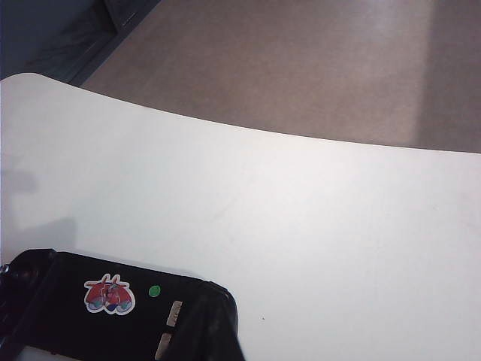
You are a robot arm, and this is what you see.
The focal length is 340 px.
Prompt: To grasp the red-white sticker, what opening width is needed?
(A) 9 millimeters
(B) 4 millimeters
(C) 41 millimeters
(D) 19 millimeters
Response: C

